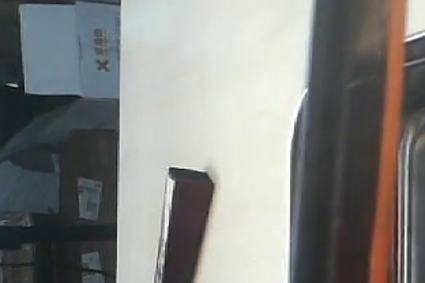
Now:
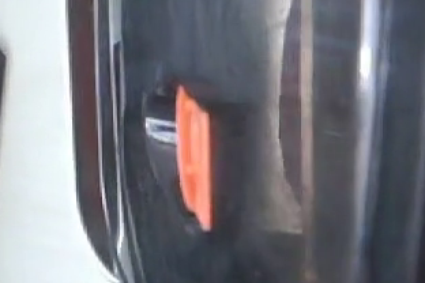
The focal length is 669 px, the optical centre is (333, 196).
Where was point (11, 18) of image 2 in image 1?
[221, 153]
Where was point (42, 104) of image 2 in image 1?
[243, 228]
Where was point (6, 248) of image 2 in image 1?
out of view
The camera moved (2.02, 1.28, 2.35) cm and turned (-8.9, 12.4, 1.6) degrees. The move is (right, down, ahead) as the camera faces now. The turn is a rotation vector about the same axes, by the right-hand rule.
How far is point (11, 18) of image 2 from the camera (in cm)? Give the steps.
In image 1: (221, 153)
Lens distortion: too large to triangulate
Estimated depth ≈ 47.6 cm
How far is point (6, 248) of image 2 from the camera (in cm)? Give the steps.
In image 1: out of view, so can't triangulate
Estimated depth ≈ 52.6 cm
